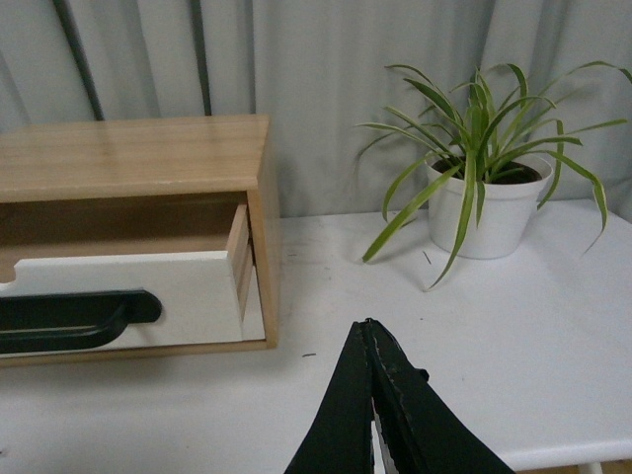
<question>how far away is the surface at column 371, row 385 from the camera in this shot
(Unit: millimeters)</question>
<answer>82 mm</answer>
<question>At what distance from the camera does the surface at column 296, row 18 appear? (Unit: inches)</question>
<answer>21.5 in</answer>
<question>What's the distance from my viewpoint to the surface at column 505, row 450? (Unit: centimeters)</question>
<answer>34.5 cm</answer>
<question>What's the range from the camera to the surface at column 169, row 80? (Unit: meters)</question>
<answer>0.557 m</answer>
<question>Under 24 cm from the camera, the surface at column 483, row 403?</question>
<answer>no</answer>
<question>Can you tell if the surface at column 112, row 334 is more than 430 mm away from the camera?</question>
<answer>no</answer>
